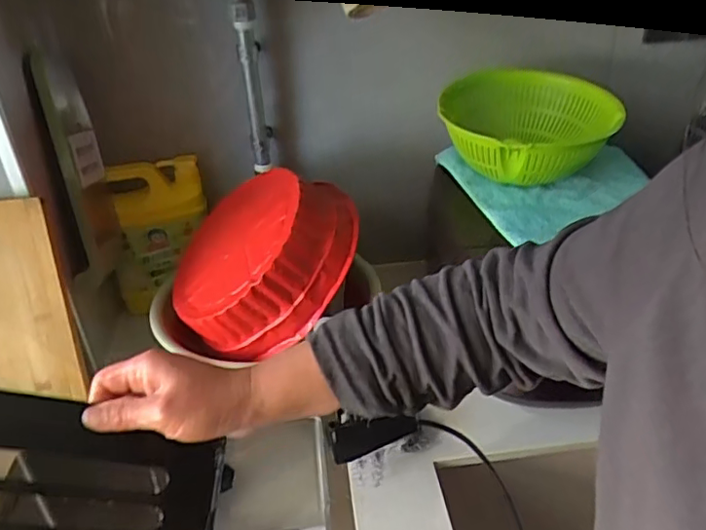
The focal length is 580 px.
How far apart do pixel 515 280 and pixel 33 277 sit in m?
0.49

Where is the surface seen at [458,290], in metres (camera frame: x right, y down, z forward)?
(0.078, 0.019, 0.429)

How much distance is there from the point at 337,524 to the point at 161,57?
0.50m

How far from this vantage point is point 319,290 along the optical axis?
2.075ft

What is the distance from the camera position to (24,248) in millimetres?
591

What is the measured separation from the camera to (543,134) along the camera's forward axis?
754mm

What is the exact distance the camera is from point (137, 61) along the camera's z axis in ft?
2.00

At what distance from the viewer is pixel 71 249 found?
73.6 cm

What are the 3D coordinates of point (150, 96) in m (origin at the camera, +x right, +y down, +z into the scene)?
(-0.254, -0.211, 0.728)

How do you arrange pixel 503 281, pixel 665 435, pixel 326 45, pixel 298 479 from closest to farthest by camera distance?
pixel 665 435 < pixel 503 281 < pixel 326 45 < pixel 298 479

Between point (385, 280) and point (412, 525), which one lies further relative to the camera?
point (385, 280)

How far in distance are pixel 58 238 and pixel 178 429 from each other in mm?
451

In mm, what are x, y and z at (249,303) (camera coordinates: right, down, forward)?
(-109, 41, 615)

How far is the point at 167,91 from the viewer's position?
2.315 ft

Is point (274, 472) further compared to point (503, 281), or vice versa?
point (274, 472)

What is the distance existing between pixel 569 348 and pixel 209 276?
415 mm

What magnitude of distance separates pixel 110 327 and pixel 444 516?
53.2cm

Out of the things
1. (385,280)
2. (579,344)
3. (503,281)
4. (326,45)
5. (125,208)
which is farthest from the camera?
(385,280)

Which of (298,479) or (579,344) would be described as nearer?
(579,344)

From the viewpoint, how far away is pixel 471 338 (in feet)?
1.40

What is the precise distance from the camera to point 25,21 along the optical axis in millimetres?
609

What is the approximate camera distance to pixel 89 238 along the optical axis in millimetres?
740

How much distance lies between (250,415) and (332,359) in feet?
0.23
